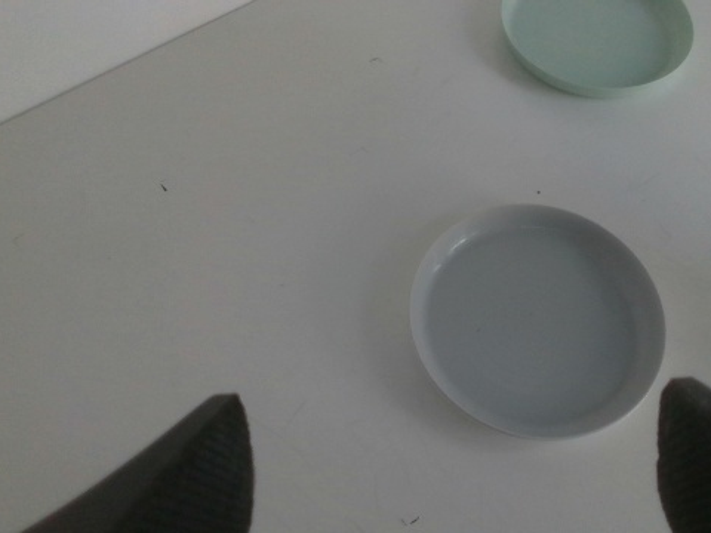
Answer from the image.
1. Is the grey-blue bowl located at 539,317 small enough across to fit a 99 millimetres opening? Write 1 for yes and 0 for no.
0
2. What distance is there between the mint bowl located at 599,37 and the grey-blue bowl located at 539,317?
33.8 centimetres
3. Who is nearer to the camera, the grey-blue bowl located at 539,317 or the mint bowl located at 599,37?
the grey-blue bowl
